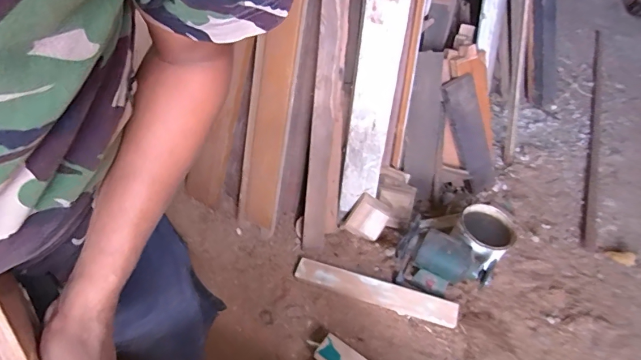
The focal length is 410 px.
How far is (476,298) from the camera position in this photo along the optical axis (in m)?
1.309

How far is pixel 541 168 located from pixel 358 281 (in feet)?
3.420

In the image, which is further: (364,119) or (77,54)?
(364,119)

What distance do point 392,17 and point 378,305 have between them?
850 millimetres

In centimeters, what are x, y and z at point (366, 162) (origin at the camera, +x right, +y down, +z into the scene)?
(15.2, -6.0, 136.3)

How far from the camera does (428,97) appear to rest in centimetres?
150.3

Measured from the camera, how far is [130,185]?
35.4 cm

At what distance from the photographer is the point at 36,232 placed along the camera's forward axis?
0.280 metres

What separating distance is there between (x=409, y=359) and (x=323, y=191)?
1.889ft

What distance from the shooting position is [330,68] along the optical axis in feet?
3.970

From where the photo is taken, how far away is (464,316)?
1263mm

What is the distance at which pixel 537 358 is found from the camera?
1.214 m

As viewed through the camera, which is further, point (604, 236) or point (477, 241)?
point (604, 236)

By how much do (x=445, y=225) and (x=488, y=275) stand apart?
12.13 inches

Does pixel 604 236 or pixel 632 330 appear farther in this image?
pixel 604 236

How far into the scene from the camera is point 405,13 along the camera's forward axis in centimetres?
114.2

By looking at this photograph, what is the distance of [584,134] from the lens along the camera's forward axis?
1.948m

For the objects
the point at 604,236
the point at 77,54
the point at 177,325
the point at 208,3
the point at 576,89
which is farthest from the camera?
the point at 576,89

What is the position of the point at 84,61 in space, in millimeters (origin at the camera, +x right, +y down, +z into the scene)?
(-123, -61, 212)

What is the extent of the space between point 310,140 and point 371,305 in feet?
1.810

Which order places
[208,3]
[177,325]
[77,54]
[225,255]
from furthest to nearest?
1. [225,255]
2. [177,325]
3. [208,3]
4. [77,54]

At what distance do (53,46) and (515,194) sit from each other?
5.677 feet

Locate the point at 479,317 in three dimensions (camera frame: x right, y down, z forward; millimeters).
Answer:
(498, 429, 1275)
